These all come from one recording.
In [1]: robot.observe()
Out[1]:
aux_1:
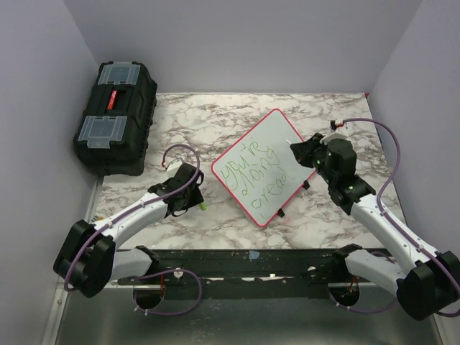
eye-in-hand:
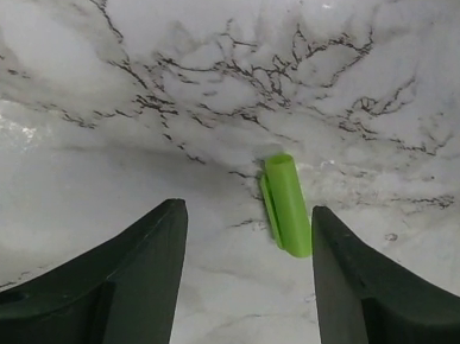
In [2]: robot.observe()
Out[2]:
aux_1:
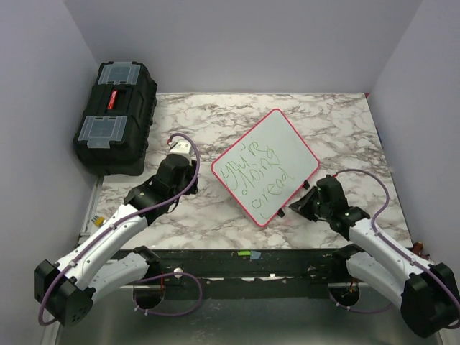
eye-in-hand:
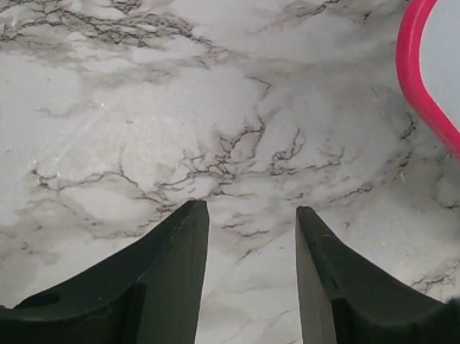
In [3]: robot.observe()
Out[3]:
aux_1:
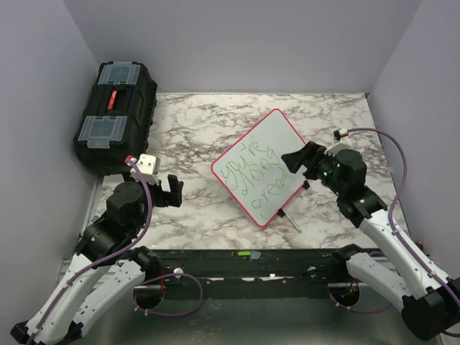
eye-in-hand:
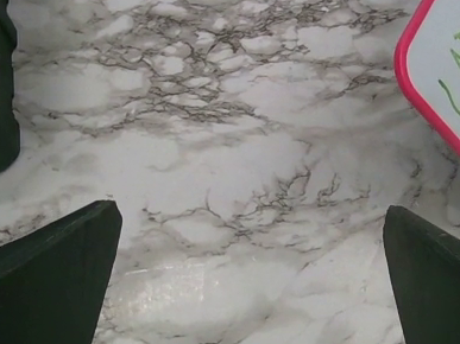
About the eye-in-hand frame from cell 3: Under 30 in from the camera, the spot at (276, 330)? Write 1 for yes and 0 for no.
1

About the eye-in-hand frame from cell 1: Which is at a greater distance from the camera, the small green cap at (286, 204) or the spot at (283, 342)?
The spot at (283, 342) is farther.

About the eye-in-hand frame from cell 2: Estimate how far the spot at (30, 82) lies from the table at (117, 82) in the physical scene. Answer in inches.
They're about 2.1 in apart.

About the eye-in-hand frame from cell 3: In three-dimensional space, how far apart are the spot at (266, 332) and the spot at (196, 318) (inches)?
Somewhere around 2.2 in.

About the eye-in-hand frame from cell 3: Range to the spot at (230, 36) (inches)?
I'd estimate 18.4 in.

